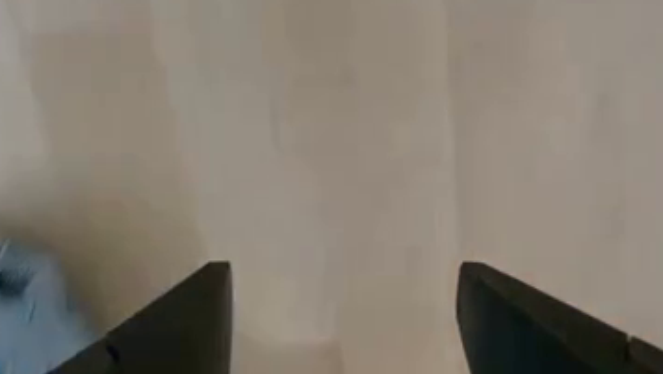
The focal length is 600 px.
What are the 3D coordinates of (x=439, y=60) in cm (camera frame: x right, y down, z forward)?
(3.3, -3.9, 19.0)

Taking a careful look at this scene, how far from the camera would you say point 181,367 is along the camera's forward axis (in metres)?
0.07

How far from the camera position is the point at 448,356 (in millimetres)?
223

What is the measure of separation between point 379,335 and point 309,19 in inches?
4.46

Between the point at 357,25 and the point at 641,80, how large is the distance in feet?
0.30

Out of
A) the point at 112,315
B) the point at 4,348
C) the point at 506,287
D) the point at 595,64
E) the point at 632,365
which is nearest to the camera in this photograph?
the point at 632,365

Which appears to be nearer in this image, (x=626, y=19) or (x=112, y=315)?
(x=626, y=19)

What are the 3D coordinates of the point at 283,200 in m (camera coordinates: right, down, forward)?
(-0.017, 0.004, 0.203)

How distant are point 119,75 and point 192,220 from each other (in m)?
0.05

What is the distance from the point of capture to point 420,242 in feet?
0.69

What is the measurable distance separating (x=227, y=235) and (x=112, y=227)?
0.131 feet

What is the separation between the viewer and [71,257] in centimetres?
20.7

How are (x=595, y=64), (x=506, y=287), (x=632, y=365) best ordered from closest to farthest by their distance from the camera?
(x=632, y=365), (x=506, y=287), (x=595, y=64)

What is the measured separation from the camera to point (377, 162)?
0.655 ft

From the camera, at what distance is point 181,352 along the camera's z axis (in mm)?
71

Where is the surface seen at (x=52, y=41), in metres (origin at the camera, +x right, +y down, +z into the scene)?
(-0.088, -0.046, 0.185)

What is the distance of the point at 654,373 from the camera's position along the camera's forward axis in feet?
0.22

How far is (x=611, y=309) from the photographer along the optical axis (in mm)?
219

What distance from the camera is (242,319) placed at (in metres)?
0.22

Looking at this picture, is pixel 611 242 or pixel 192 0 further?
pixel 611 242

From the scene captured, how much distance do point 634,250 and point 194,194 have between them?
0.498ft

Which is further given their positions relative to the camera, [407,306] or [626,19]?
[407,306]

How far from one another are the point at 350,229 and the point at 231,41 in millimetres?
73
